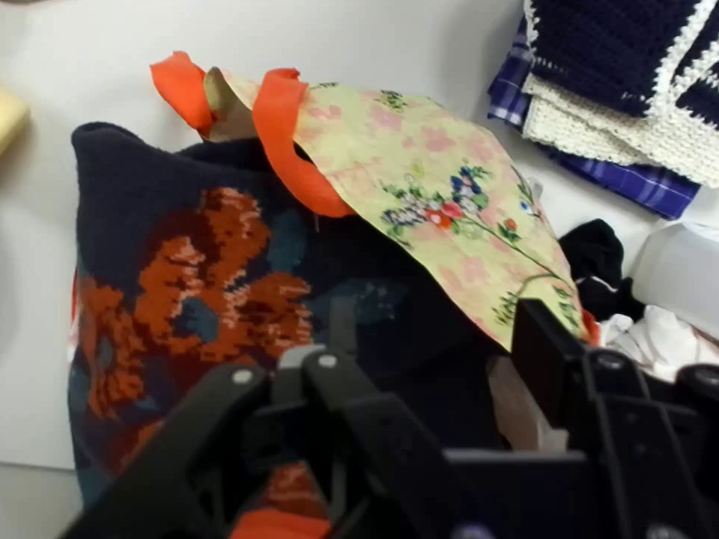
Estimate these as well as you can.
What is the depth value of the point at (445, 243) (inches)? Tell me briefly. Depth: 12.1 inches.
Please tell me whether the point at (311, 182) or the navy garment seen at (179, 300) is farther from the camera. Tell me briefly. The navy garment seen at (179, 300) is the more distant one.
Please tell me the depth of the point at (65, 508) as seen from the camera. In inches, please. Tell me briefly. Its depth is about 21.7 inches.
I need the actual distance from the point at (311, 182) to the navy garment seen at (179, 300), not the on-screen one. In inches, please. Tell me briefly. Close to 4.8 inches.
